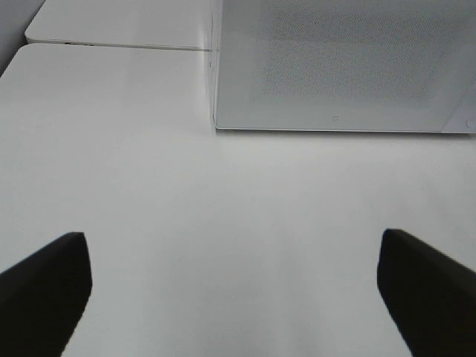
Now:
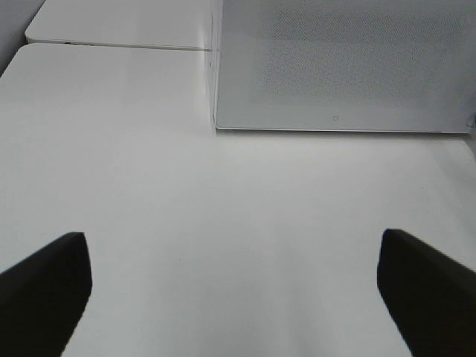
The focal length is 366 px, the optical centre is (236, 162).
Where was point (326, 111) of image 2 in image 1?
[326, 112]
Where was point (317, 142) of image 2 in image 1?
[317, 142]
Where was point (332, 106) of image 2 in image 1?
[332, 106]
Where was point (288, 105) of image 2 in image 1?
[288, 106]
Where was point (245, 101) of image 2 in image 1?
[244, 101]
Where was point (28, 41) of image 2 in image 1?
[28, 41]
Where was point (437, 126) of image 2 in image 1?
[438, 126]
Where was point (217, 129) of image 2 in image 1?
[217, 129]
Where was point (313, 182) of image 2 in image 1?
[313, 183]
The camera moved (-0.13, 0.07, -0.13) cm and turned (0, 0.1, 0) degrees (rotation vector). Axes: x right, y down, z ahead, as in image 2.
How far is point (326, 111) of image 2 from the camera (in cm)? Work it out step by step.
Match in image 1: (326, 112)
Lens distortion: small
Corrected for the turn = (326, 112) rotated by (0, -0.1, 0) degrees = (325, 112)
Shift in x = 325 − 326 = -1 px, too small to triangulate
Depth ≈ 50.0 cm
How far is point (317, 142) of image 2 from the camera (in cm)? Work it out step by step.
Match in image 1: (317, 142)
Lens distortion: small
Corrected for the turn = (317, 142) rotated by (0, -0.1, 0) degrees = (316, 142)
Shift in x = 316 − 317 = -1 px, too small to triangulate
Depth ≈ 53.2 cm
